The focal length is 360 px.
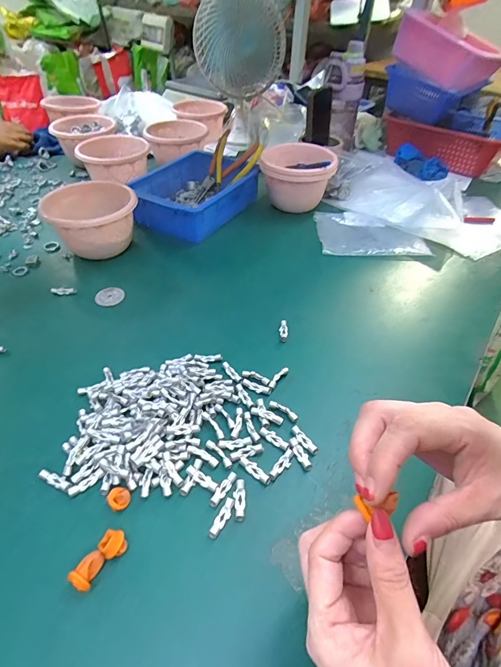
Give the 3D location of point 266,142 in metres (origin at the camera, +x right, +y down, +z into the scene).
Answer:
(0.043, -0.510, 0.953)

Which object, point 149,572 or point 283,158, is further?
point 283,158

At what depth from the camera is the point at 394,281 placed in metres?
0.604

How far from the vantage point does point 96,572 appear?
0.287 meters

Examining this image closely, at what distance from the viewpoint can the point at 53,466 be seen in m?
0.357

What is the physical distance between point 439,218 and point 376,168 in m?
0.265

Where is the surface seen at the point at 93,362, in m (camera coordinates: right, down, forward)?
(-0.199, 0.037, 0.453)

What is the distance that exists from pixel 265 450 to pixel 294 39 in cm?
120.0

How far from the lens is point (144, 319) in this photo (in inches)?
20.57

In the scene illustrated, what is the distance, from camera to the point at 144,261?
618mm

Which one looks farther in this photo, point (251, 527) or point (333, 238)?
point (333, 238)

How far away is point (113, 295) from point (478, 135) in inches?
36.22

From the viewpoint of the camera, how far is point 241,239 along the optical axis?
0.685 metres

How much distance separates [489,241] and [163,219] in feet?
2.022

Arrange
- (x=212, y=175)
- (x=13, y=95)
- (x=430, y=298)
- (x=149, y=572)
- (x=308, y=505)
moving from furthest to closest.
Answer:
(x=13, y=95) → (x=212, y=175) → (x=430, y=298) → (x=308, y=505) → (x=149, y=572)

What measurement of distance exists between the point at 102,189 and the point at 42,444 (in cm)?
44.4

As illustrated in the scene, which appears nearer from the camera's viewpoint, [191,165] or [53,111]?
[191,165]

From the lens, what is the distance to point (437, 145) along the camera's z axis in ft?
3.237

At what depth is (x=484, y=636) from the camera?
300mm

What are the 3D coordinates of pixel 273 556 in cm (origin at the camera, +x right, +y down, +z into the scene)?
(2.0, 19.0, 30.5)

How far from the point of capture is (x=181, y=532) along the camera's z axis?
316mm

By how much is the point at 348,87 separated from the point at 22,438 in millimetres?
887

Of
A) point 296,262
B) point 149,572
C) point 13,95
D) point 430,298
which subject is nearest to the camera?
point 149,572
